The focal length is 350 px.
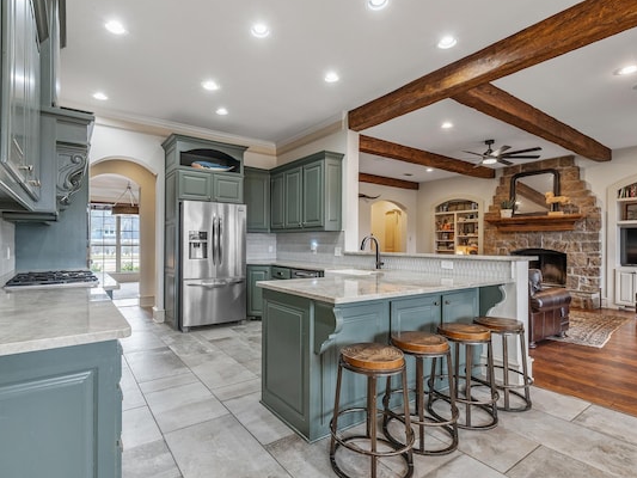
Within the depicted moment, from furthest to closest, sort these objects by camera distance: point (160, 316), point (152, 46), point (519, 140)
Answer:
point (519, 140) → point (160, 316) → point (152, 46)

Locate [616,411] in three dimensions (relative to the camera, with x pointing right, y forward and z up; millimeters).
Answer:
(2158, 2710, -1258)

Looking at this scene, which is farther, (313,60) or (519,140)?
(519,140)

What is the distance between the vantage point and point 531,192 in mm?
7962

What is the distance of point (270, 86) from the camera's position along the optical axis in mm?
4014

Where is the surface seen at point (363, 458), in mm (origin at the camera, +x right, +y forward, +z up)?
(254, 2031, -1253)

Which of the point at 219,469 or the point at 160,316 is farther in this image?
the point at 160,316

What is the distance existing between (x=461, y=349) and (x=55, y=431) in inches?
117

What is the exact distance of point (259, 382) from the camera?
9.86ft

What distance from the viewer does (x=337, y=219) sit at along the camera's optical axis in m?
4.94

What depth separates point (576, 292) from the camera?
715 cm

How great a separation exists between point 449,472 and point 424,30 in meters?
3.17

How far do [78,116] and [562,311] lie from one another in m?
5.59

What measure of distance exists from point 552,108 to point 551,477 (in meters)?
4.48

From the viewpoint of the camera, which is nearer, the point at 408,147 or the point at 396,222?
the point at 408,147

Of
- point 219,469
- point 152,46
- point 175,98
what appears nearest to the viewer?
point 219,469

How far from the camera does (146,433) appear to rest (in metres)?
2.19

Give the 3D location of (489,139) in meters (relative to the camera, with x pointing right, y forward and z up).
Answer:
(2.89, 6.16, 1.70)

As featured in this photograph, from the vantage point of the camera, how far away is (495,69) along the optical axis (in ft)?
10.6

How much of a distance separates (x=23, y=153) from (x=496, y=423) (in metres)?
2.97

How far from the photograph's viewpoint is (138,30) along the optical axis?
2.88 meters

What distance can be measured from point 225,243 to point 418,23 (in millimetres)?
3476

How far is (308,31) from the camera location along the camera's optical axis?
2.96 meters
